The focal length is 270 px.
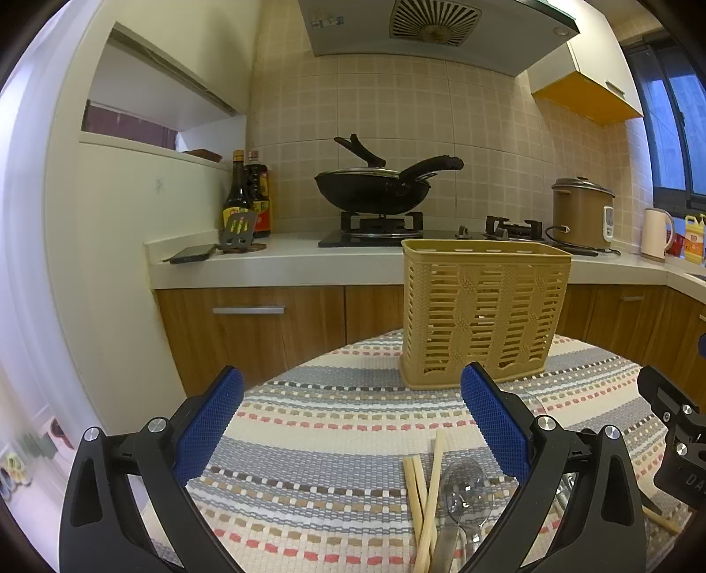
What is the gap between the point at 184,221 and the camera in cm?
55.6

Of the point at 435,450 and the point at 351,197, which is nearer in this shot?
the point at 435,450

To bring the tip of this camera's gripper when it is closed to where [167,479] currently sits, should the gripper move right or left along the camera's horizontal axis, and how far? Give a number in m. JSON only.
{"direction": "left", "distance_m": 0.044}

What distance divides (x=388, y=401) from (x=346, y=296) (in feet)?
0.762

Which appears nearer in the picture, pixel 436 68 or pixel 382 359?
pixel 382 359

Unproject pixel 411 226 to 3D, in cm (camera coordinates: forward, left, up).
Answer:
(74.6, -16.7, 18.8)

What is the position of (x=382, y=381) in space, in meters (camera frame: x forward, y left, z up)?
(0.285, -0.033, -0.097)

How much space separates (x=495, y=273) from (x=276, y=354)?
1.347ft

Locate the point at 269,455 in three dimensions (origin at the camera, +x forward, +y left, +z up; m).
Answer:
(0.190, 0.069, -0.135)

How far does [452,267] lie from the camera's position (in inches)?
8.69

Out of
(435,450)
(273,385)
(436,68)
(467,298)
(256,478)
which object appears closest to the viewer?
(256,478)

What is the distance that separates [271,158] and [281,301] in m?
0.717

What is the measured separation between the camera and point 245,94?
78.6cm

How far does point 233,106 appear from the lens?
0.729m

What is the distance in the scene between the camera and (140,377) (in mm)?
390

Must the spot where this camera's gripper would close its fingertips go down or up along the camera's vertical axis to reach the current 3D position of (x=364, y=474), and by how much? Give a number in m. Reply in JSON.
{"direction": "down", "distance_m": 0.103}

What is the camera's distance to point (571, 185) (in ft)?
2.122

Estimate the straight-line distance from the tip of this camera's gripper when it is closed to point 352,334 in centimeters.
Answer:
35.5

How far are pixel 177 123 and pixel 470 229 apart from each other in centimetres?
124.1

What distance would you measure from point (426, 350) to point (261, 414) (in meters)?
0.173

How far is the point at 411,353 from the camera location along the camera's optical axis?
0.859 ft

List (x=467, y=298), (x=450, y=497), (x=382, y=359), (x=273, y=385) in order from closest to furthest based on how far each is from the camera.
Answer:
(x=450, y=497), (x=467, y=298), (x=273, y=385), (x=382, y=359)

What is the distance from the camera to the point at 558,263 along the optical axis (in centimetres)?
21.5

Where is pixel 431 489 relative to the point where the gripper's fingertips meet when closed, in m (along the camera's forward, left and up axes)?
(0.020, -0.057, -0.106)

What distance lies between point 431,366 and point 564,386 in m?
0.172

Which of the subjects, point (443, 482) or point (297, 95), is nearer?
point (443, 482)

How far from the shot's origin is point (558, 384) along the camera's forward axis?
0.772 feet
